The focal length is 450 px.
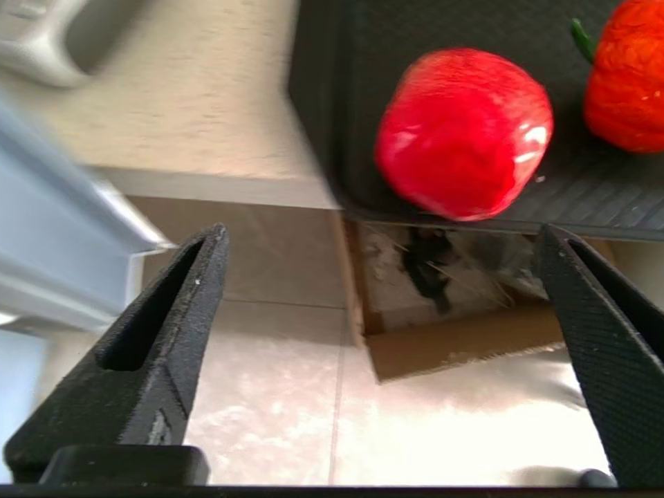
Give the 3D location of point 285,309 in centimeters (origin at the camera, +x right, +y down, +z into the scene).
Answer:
(-10.8, 13.9, 106.0)

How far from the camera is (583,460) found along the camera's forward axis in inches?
38.06

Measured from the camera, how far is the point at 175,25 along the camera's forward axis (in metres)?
0.301

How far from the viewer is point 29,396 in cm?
97.9

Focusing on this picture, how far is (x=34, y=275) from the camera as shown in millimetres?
223

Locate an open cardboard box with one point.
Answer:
(456, 311)

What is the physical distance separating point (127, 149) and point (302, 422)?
0.845 metres

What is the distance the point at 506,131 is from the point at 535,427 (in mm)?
996

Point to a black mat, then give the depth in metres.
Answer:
(594, 200), 0.249 metres

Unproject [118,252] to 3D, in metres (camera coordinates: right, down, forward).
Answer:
(-0.134, 0.002, 0.287)

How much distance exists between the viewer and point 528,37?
0.942 ft

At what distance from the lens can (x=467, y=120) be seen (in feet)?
0.596

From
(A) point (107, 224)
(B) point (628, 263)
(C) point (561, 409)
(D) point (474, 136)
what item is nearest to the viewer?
(D) point (474, 136)

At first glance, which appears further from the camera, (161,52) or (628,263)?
(628,263)

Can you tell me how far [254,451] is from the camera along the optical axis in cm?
97.7

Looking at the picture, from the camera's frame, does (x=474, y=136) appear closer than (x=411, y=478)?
Yes

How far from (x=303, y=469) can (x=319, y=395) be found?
153mm

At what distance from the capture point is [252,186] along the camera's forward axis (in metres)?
0.276

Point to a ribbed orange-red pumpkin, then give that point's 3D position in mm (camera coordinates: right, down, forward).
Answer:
(656, 73), at (149, -81, 201)

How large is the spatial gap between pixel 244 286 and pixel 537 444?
75.0 centimetres
